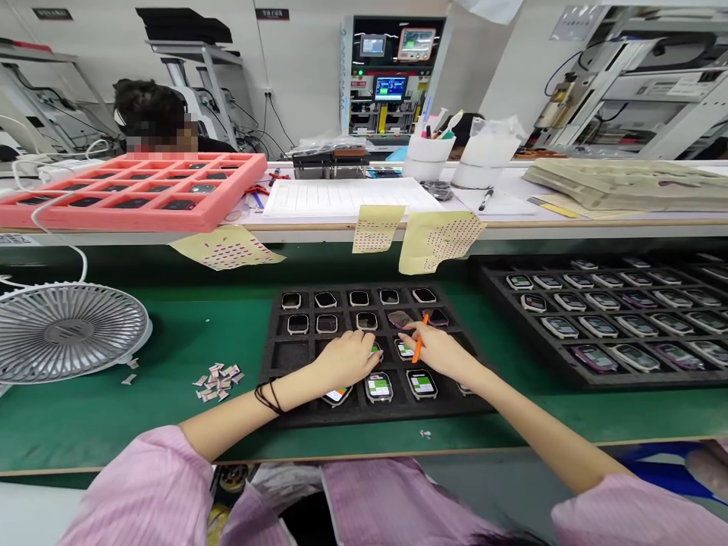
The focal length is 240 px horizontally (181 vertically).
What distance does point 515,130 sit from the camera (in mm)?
437

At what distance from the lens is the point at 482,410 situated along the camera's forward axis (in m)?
0.347

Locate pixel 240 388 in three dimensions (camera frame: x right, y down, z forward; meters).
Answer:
(-0.195, 0.242, 0.359)

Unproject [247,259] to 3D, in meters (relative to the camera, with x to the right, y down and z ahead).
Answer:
(-0.211, -0.033, 0.416)

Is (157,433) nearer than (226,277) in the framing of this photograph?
Yes

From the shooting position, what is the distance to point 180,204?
318 millimetres

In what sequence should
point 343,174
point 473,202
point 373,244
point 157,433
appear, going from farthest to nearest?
point 343,174, point 473,202, point 373,244, point 157,433

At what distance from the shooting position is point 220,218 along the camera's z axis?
0.346 m

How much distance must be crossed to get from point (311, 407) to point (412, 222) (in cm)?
38.4

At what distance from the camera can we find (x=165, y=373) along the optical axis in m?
0.364

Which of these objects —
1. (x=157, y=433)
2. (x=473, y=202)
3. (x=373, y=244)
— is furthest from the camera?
(x=473, y=202)

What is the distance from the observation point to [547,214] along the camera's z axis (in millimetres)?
439

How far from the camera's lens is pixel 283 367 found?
373 millimetres

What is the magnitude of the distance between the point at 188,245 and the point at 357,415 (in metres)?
0.422

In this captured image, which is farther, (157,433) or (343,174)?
(343,174)

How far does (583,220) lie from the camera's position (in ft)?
1.451

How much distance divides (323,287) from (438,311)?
0.810ft

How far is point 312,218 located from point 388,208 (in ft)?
0.386

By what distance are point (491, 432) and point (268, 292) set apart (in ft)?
1.551

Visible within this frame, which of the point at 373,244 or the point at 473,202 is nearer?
the point at 373,244

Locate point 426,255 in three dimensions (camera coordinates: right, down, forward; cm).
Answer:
(11.2, -4.2, 46.0)

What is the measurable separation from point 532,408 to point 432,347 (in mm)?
127

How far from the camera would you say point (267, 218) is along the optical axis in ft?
1.175
